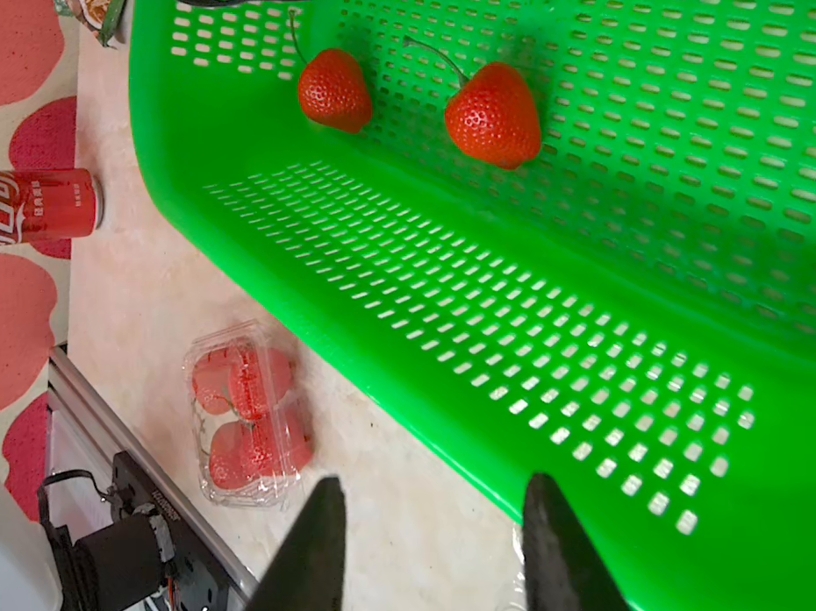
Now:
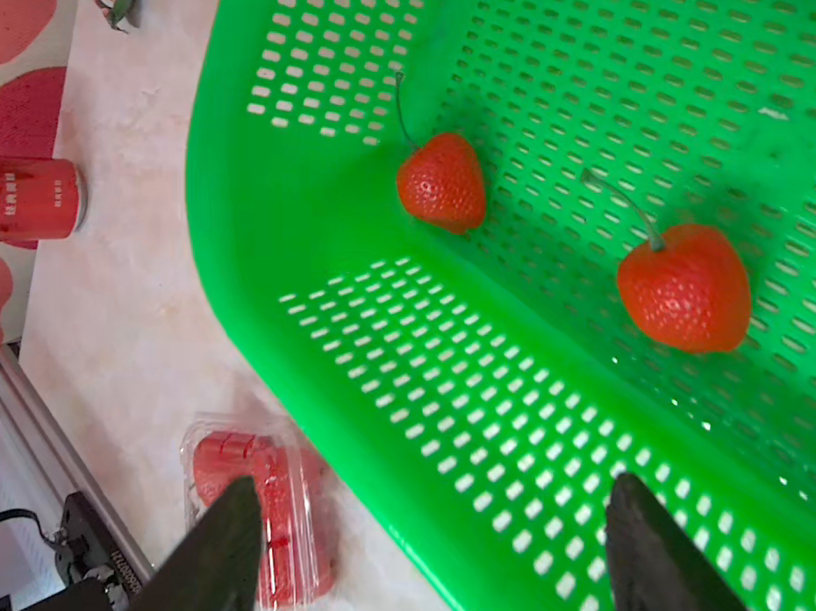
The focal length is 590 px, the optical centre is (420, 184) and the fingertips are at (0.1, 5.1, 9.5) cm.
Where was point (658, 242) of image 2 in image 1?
[469, 87]
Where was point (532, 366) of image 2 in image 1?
[416, 218]
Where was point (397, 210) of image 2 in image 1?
[306, 123]
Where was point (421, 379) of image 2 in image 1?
[341, 245]
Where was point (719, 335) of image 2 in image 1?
[523, 145]
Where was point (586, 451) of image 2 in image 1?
[461, 269]
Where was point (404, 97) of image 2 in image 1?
[308, 37]
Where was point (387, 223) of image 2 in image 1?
[302, 136]
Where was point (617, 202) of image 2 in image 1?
[457, 73]
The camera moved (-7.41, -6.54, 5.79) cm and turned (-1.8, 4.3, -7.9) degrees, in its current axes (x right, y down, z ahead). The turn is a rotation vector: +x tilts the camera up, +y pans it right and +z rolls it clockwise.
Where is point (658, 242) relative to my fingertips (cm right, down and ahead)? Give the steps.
Same point in image 1: (469, 87)
Lens distortion: small
With the camera's turn undone = (469, 87) rotated by (1.8, -4.3, 7.9) degrees = (439, 73)
Shift in x = 439 - 658 = -219 px
Pixels from centre = 439 - 420 = 19 px
Depth = (focal length * move right - pixels from centre * move ahead) / shift = (590 * (-7.41) - 19 * 5.79) / (-219) = (-4371.9 - 110.01) / (-219) = -4481.91 / (-219) = 20.5 cm
Right of the camera = (x - centre x) * depth / focal length = (658 - 420) * 20.5 / 590 = 8.3 cm
Down from the camera = (y - centre y) * depth / focal length = (242 - 184) * 20.5 / 590 = 2.0 cm
From the fingertips = (right, down, depth) - fingertips = (8.3, 2.0, 20.5) - (0.1, 5.1, 9.5) = (8.2, -3.1, 11.0) cm
Between the fingers? no
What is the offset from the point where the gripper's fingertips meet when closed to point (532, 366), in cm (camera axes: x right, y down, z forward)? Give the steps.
Same point in image 1: (416, 218)
Lens distortion: small
With the camera's turn undone = (416, 218) rotated by (1.8, -4.3, 7.9) degrees = (368, 196)
Shift in y = 196 - 366 = -170 px
Pixels from centre = 196 - 184 = 12 px
Depth = (focal length * move down - pixels from centre * move ahead) / shift = (590 * (-6.54) - 12 * 5.79) / (-170) = (-3858.6 - 69.48) / (-170) = -3928.08 / (-170) = 23.1 cm
Right of the camera ≈ 4.4 cm
Down from the camera ≈ 6.7 cm
From the fingertips = (right, down, depth) - fingertips = (4.4, 6.7, 23.1) - (0.1, 5.1, 9.5) = (4.3, 1.6, 13.6) cm
Between the fingers? no
